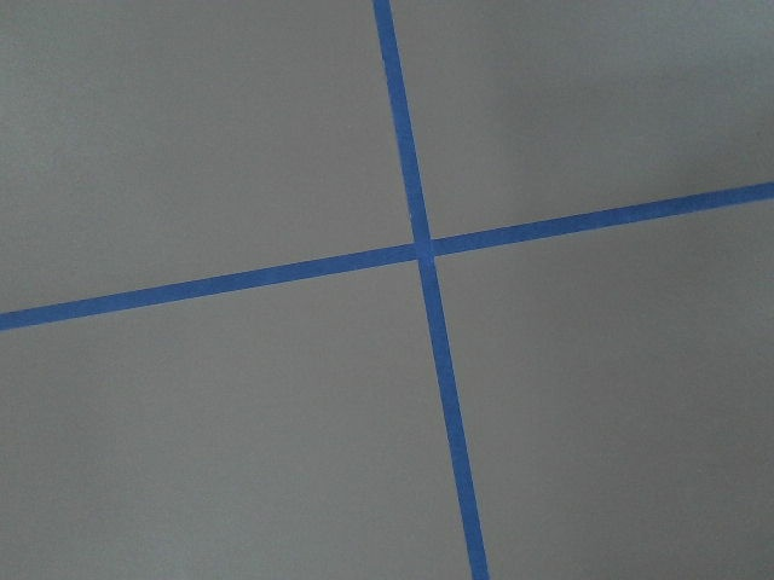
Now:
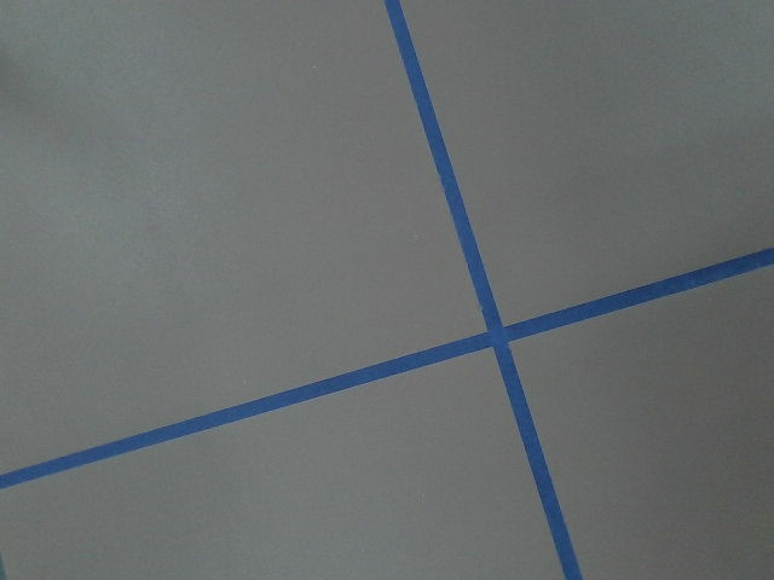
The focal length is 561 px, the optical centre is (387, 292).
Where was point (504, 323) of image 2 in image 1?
[433, 236]
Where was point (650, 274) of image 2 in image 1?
[589, 203]
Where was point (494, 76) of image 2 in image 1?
out of view
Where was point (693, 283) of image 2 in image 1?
[630, 218]
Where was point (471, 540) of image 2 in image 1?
[366, 463]
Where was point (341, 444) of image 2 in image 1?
[236, 348]
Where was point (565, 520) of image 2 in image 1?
[468, 449]
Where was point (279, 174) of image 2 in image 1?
[201, 32]
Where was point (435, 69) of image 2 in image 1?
out of view
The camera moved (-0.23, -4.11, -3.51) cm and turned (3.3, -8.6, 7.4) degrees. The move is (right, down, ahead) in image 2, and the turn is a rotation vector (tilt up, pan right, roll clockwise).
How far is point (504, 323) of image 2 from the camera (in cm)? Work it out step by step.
Same point in image 1: (433, 236)
Lens distortion: small
With the camera's turn undone = (433, 236) rotated by (-3.3, 8.6, -7.4) degrees = (513, 256)
Shift in y = 256 - 323 = -67 px
Pixels from centre = 256 - 292 = -36 px
Depth = (focal length * move down - pixels from centre * move ahead) / shift = (561 * (-4.11) - (-36) * (-3.51)) / (-67) = (-2305.71 - 126.36) / (-67) = -2432.07 / (-67) = 36.3 cm
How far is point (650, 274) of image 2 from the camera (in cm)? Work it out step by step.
Same point in image 1: (589, 203)
Lens distortion: small
With the camera's turn undone = (589, 203) rotated by (-3.3, 8.6, -7.4) degrees = (675, 199)
Shift in y = 199 - 274 = -75 px
Pixels from centre = 199 - 292 = -93 px
Depth = (focal length * move down - pixels from centre * move ahead) / shift = (561 * (-4.11) - (-93) * (-3.51)) / (-75) = (-2305.71 - 326.43) / (-75) = -2632.14 / (-75) = 35.1 cm
